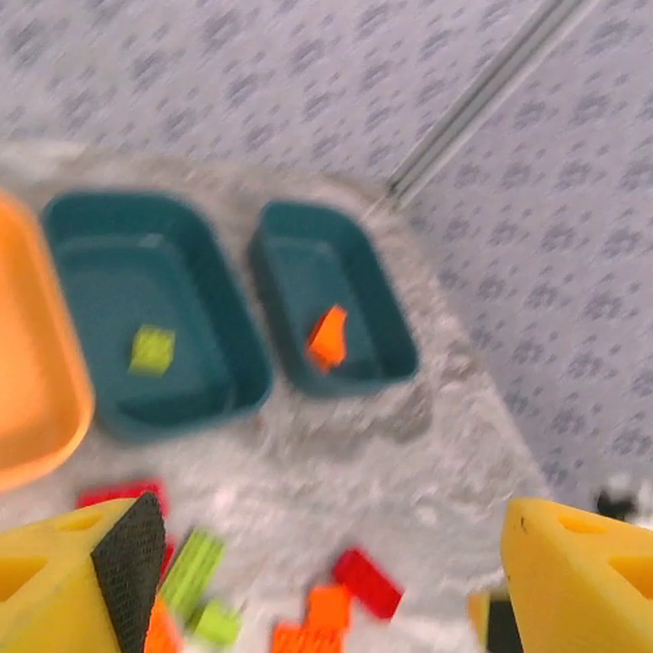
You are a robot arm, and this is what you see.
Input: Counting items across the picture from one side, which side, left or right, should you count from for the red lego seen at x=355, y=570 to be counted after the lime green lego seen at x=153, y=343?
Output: left
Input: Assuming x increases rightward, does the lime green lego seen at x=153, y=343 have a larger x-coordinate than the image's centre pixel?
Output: no
